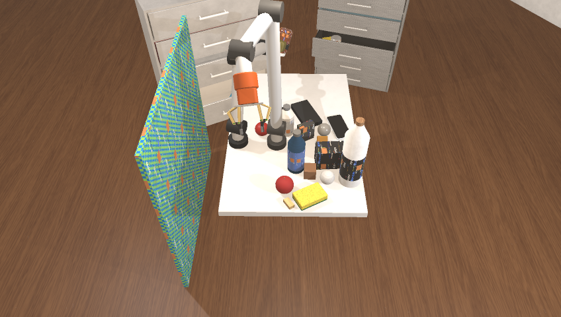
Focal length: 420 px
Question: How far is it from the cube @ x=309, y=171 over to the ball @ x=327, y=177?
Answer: 7 cm.

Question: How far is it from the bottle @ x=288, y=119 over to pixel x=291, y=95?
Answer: 30 cm.

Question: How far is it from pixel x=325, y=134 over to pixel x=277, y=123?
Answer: 24 cm.

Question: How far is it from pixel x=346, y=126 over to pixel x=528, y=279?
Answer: 115 cm.

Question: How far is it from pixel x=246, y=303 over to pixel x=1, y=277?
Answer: 119 cm.

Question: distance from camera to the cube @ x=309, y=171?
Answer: 162 cm.

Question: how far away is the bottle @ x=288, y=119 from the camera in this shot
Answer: 174 cm.

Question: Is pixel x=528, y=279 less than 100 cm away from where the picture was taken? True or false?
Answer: False.

